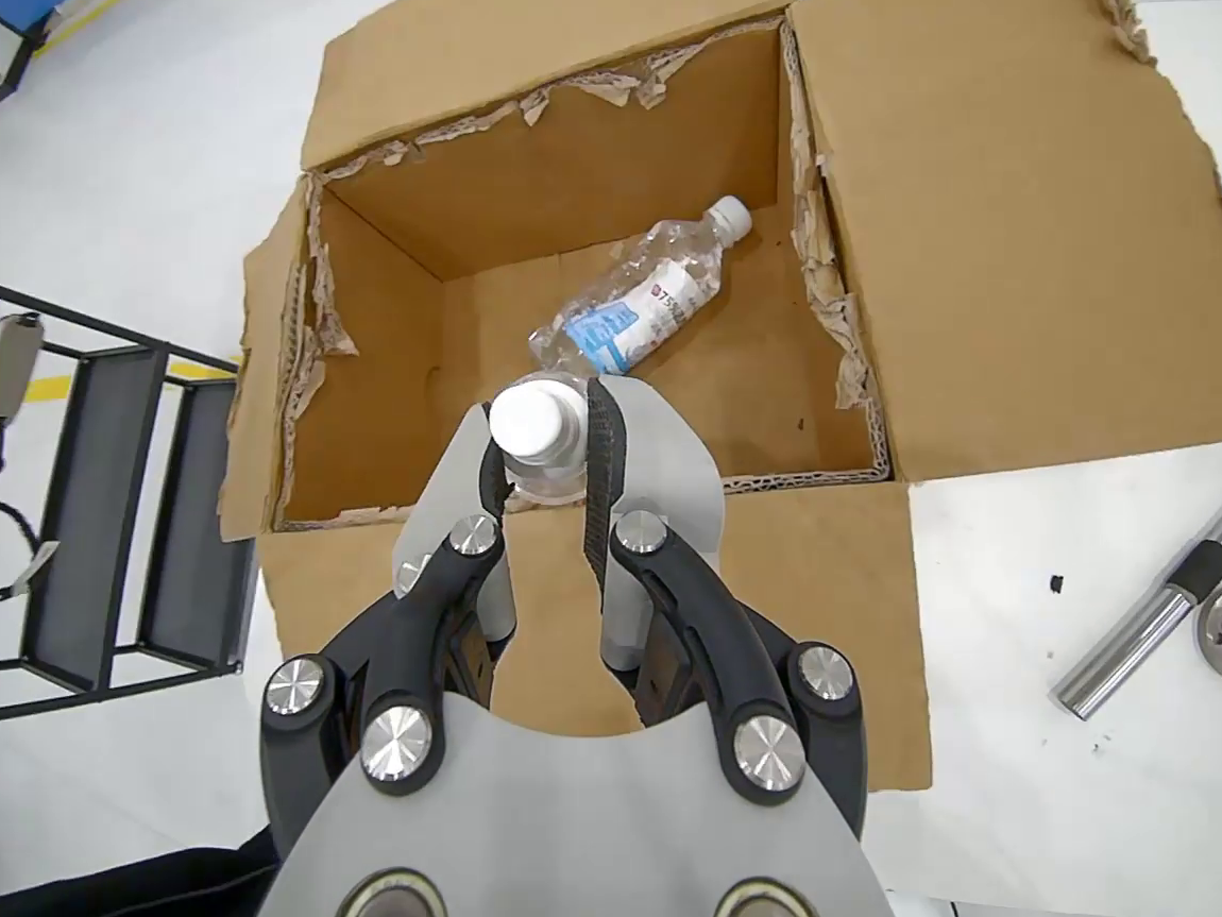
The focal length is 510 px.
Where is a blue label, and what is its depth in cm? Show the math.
Pixel: (594, 332)
Edges: (586, 356), (636, 314)
Size in pixels = √((636 − 586)² + (356 − 314)²) = 65 px
True size ≈ 4.6 cm
Distance from the camera = focal length × true size / size in pixels = 510 × 4.6 / 65 = 36.1 cm
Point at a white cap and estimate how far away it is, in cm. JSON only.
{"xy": [731, 218], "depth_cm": 35.5}
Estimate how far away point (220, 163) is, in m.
1.892
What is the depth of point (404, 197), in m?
0.366
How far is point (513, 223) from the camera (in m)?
0.401
